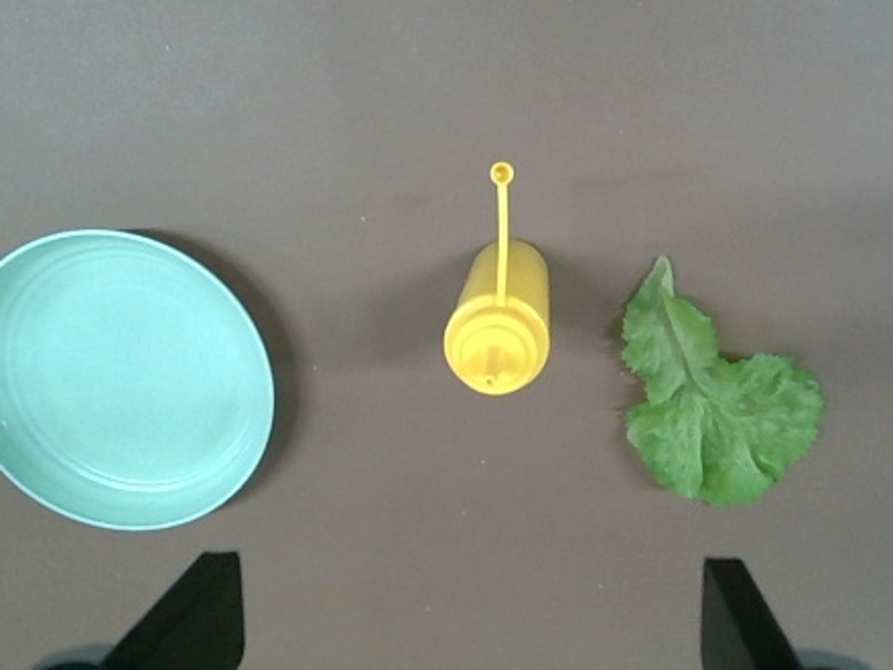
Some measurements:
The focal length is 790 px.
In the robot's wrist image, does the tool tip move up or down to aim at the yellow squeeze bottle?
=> The gripper should go up.
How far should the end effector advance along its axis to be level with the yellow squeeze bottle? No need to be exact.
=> Looks like 179 mm.
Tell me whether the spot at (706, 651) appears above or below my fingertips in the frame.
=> In the frame, the spot at (706, 651) is below the fingertips.
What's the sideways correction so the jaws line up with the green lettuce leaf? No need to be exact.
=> From here, 135 mm to the right.
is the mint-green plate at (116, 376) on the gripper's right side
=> No.
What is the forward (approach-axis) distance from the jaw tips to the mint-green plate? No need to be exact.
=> 339 mm in the pointing direction.
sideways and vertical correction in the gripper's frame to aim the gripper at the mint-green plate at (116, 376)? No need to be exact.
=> It's 252 mm to the left and 35 mm down in the gripper's frame.
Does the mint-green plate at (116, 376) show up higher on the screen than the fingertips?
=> Yes.
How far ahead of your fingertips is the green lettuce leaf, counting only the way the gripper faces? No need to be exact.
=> About 328 mm along the axis.
